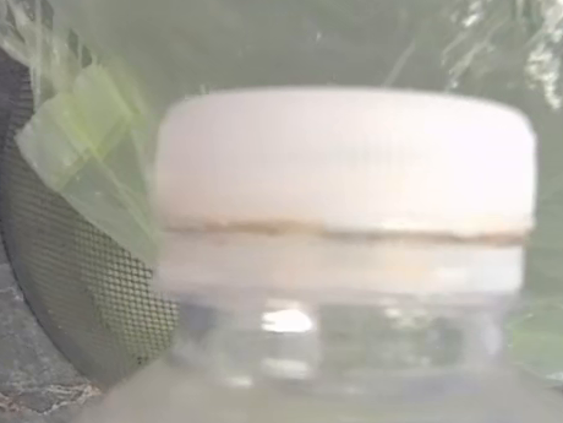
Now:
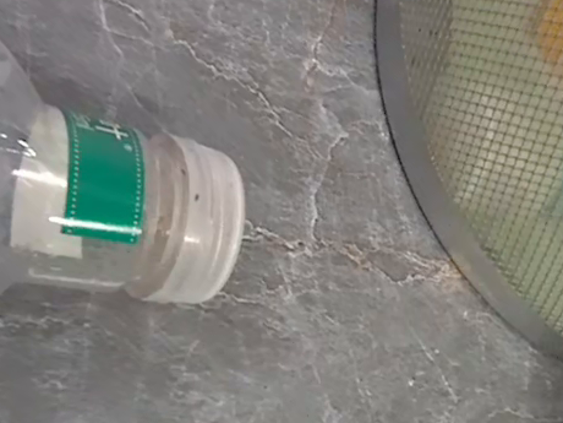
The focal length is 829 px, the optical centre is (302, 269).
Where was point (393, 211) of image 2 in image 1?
[34, 356]
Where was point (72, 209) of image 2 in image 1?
out of view
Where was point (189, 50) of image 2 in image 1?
out of view
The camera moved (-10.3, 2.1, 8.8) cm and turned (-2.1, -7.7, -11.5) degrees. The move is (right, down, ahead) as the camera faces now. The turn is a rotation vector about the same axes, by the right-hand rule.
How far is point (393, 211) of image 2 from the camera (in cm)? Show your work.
Same point in image 1: (34, 356)
Lens distortion: small
With the camera's turn undone = (34, 356) rotated by (2.1, 7.7, 11.5) degrees = (144, 281)
Parallax in x = 144 − 393 = -249 px
Pixels from centre = 144 − 302 = -158 px
Depth = (focal length × move right − pixels from centre × move ahead) / parallax = (829 × (-10.3) − (-158) × 8.8) / (-249) = (-8538.7 − (-1390.4)) / (-249) = -7148.3 / (-249) = 28.7 cm
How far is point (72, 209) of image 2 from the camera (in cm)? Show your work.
Same point in image 1: out of view, so can't triangulate
Depth by eye ≈ 18.7 cm
